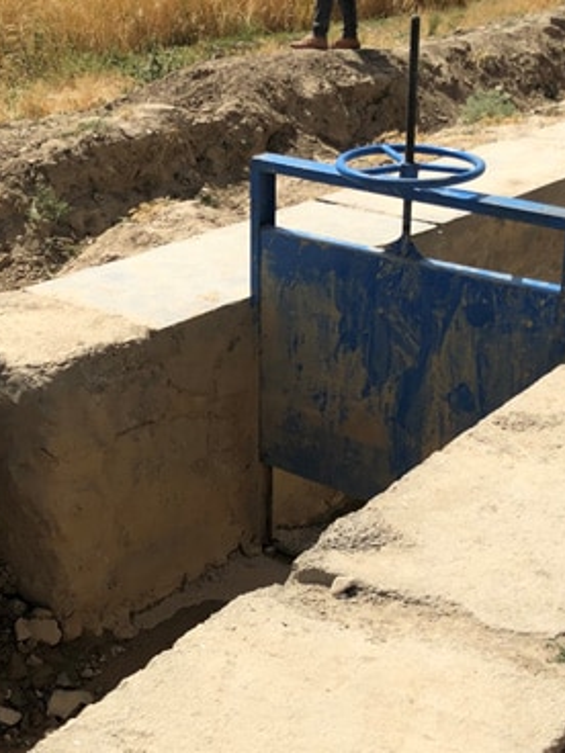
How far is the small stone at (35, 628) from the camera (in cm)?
471.7
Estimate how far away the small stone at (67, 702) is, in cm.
454.3
